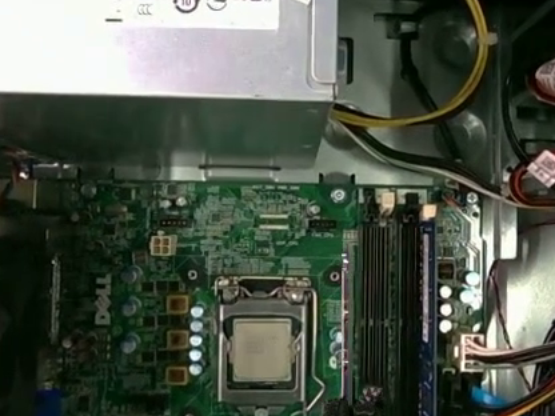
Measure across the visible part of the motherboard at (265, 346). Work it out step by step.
Physical span ≈ 21.0 cm
Opposite edges: (50, 342), (457, 350)
Span in the image = √((457 − 50)² + (350 − 342)²) = 407 px
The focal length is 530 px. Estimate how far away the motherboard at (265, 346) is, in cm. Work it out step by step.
Distance = focal length × physical span ÷ span in the image = 530 × 21.0 ÷ 407 = 27.3 cm
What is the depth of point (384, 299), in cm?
27.9
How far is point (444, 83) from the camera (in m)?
0.301
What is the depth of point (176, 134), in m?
0.197
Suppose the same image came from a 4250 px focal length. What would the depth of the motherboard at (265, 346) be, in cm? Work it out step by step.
Distance = focal length × physical span ÷ span in the image = 4250 × 21.0 ÷ 407 = 219.3 cm
